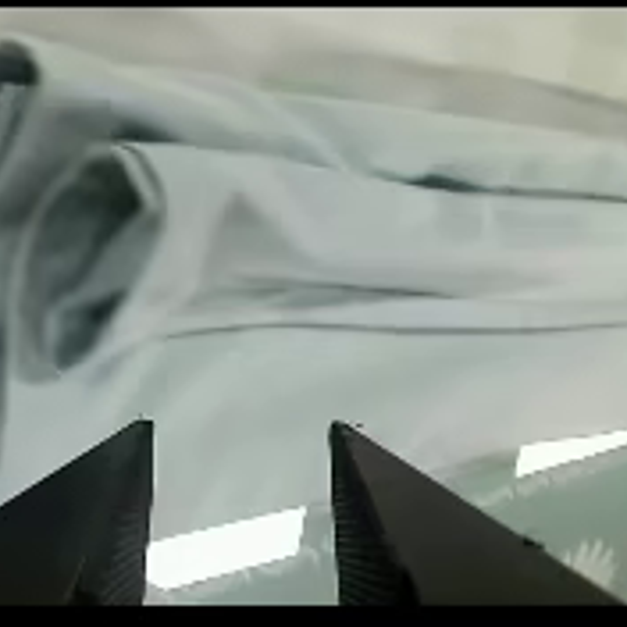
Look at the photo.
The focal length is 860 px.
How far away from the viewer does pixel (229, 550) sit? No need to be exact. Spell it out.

Thirty-one centimetres.

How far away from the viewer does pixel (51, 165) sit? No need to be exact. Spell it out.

Twenty-one centimetres.

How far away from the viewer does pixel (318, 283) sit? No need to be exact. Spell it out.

Twenty-eight centimetres.

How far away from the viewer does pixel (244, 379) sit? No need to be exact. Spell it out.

Twenty-eight centimetres.

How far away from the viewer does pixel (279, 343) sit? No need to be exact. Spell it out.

Twenty-nine centimetres.

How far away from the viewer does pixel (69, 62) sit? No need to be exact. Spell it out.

Twenty centimetres.

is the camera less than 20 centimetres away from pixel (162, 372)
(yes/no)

No.

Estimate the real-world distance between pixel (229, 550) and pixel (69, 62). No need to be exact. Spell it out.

Eighteen centimetres.

